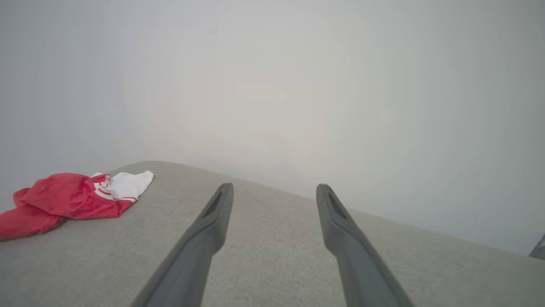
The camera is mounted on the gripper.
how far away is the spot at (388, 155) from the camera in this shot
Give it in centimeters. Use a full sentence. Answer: From the viewpoint of this photo, the spot at (388, 155) is 44.4 cm away.
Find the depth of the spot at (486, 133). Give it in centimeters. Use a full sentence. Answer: The photo places the spot at (486, 133) at a depth of 36.1 cm.
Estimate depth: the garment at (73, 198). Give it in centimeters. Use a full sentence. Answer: The garment at (73, 198) appears at a camera distance of 34.4 cm.
